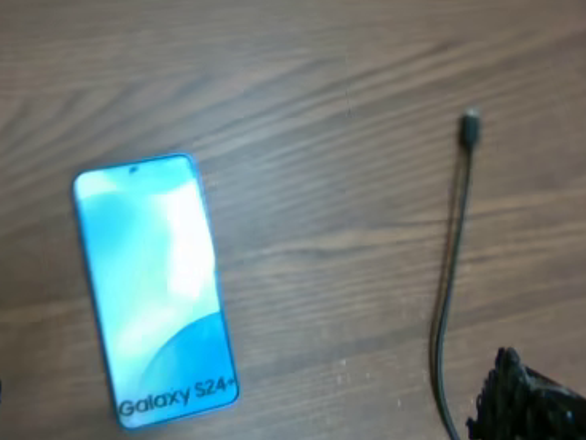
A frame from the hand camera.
distance camera to the phone near (139, 200): 31.8 cm
the phone near (139, 200) est. width: 7.3 cm
object length the phone near (139, 200): 15.6 cm
